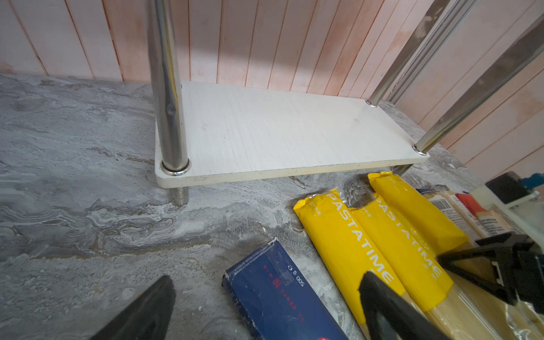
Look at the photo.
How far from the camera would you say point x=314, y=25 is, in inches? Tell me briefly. It's roughly 19.0 in from the lens.
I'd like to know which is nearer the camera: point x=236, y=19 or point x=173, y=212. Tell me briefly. That would be point x=173, y=212.
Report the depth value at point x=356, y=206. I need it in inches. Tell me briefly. Looks like 13.5 in.
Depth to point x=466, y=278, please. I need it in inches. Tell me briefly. Somewhere near 10.6 in.
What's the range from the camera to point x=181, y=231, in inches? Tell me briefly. About 9.2 in.
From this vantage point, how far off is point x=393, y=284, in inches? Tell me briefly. I'd estimate 9.3 in.
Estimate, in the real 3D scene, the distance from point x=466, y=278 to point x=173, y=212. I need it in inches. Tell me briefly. I'd say 16.4 in.
